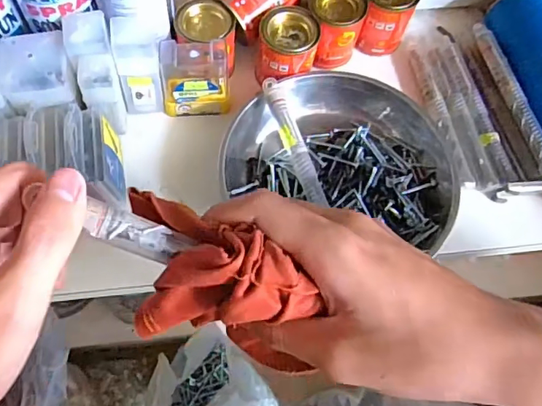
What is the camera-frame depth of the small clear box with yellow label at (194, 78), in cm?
45.3
